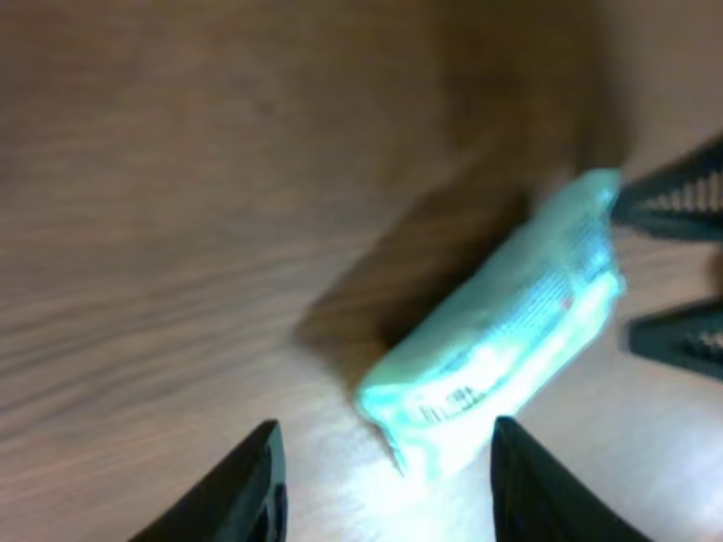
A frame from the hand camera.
Input: Distance of the point at [500, 485] from the lens?
Output: 8.8 cm
Input: the point at [27, 456] or the packet at [503, 338] nearer to camera
Output: the point at [27, 456]
Input: Give me the range from the camera to the point at [127, 148].
Output: 13.0 cm
Input: Which is farther away in this picture, the point at [695, 248] or the point at [18, 414]?
Output: the point at [695, 248]
Input: Next, the distance between the point at [500, 485] and the packet at [503, 338].
Output: 8.2 cm
Input: Camera-to-point at [201, 104] range?
Output: 13.7 cm
